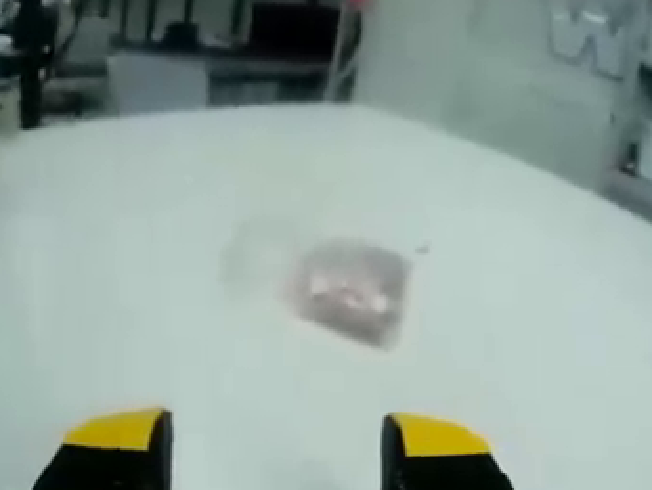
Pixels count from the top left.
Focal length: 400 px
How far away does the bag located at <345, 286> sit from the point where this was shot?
23.3 centimeters
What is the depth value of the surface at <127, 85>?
211.9 centimeters
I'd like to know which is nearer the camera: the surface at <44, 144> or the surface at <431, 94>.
the surface at <44, 144>
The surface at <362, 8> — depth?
225.0 centimeters
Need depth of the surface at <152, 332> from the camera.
18.8 centimeters
